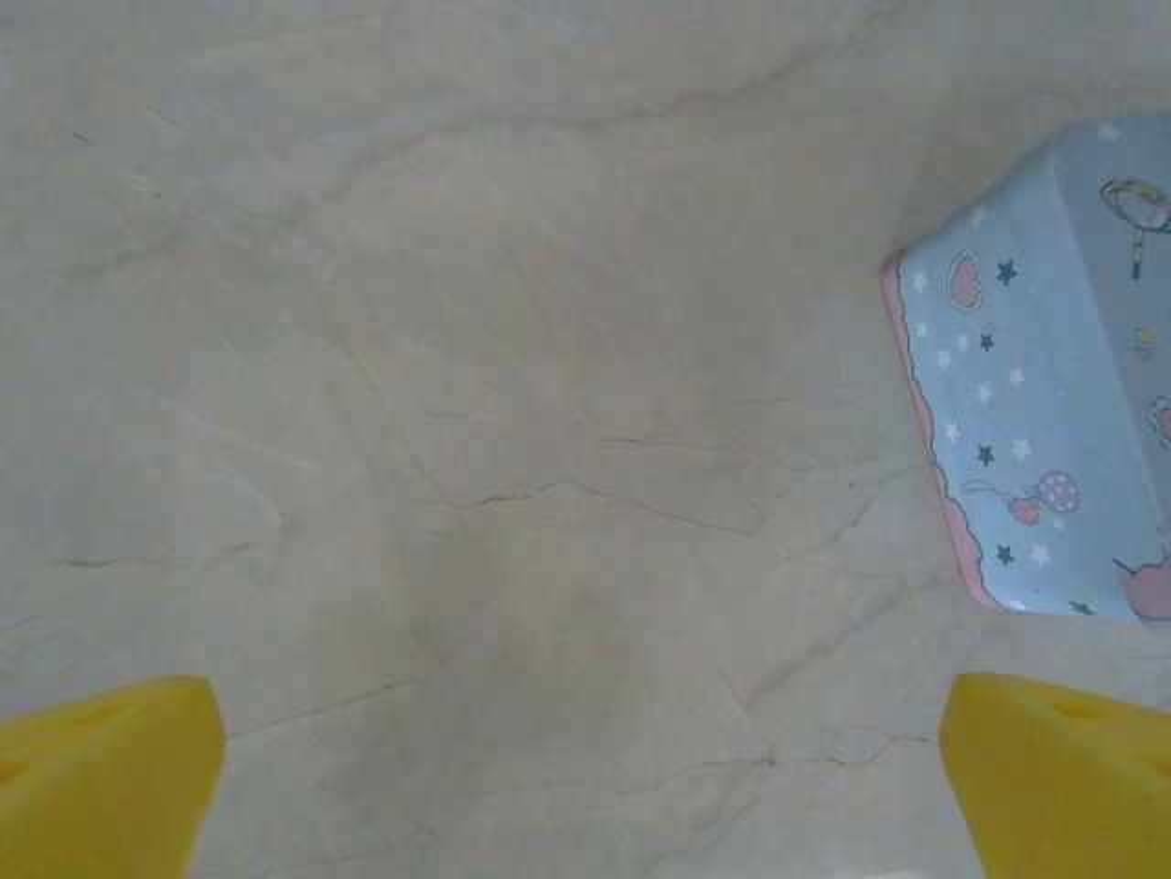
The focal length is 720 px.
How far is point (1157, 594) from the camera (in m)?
0.165
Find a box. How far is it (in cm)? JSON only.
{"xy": [1031, 310], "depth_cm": 18.5}
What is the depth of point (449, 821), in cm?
19.6
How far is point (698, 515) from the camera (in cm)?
22.2
